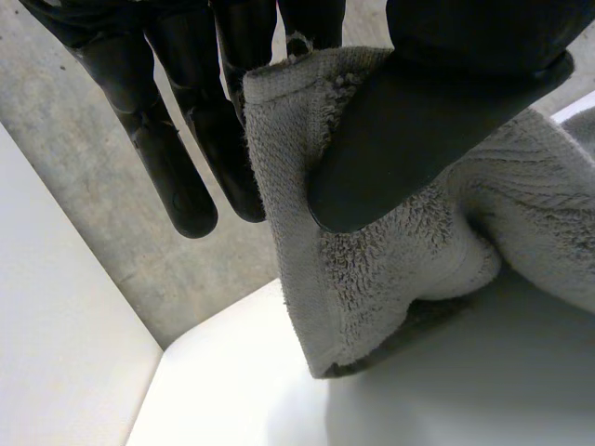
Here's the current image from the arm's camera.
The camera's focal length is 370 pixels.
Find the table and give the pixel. <418, 389>
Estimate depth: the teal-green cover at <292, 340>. This photo doesn't show any teal-green cover.
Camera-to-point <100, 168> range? About 59.5cm from the camera.
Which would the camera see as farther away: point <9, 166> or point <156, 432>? I'd go with point <9, 166>.
